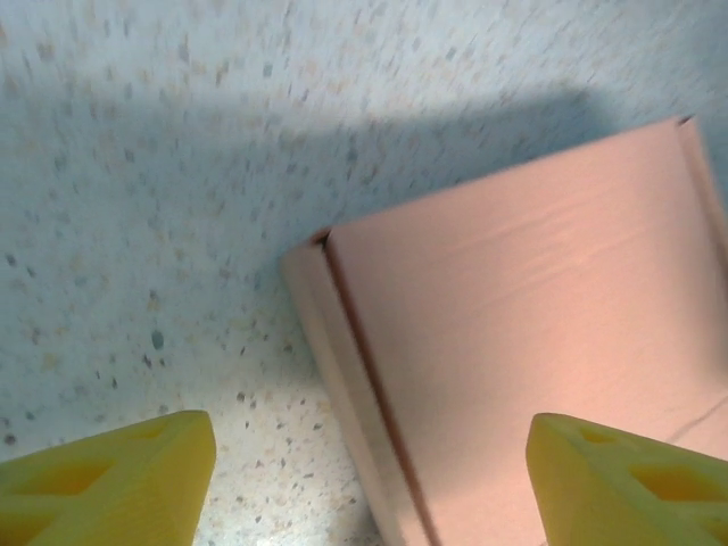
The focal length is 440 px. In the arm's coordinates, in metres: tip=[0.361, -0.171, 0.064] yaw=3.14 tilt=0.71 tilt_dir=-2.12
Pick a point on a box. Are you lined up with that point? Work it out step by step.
Box: at (554, 283)
Going straight down, the gripper lands at: (327, 411)
Error right in the picture ≈ 0.064 m
Error up in the picture ≈ 0.036 m
Picture right, in the arm's axes = (cos(yaw), sin(yaw)) = (cos(3.14), sin(3.14)) = (-1.000, 0.002)
Picture up, in the arm's axes = (-sin(yaw), cos(yaw)) = (-0.002, -1.000)
Move = error right · picture right + error up · picture up = 0.064 · (-1.000, 0.002) + 0.036 · (-0.002, -1.000) = (-0.064, -0.036) m
Goal = tip + move = (0.361, -0.171) + (-0.064, -0.036) = (0.297, -0.207) m
Distance to move = √((-0.064)² + (-0.036)²) = 0.073 m
Lined up (within 0.02 m)? 0.073 ≥ 0.02, so no
